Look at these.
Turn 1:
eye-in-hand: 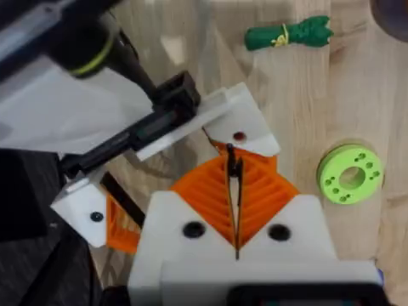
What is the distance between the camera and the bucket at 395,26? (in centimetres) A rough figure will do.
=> 33
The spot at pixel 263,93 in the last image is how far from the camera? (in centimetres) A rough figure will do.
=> 39
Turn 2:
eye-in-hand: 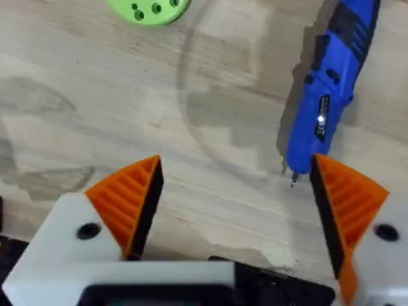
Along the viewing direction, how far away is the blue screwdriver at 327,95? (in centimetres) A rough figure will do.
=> 30
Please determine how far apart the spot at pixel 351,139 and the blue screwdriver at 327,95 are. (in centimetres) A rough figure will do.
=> 9
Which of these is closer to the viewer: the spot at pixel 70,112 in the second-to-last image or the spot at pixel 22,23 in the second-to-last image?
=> spot at pixel 22,23 in the second-to-last image
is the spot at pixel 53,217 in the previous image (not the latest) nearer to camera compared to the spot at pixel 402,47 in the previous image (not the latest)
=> no
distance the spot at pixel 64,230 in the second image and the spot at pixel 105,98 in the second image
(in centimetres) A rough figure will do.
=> 28
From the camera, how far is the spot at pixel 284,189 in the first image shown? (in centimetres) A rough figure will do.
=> 16
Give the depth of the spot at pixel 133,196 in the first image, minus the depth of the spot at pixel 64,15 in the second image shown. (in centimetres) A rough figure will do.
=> 11
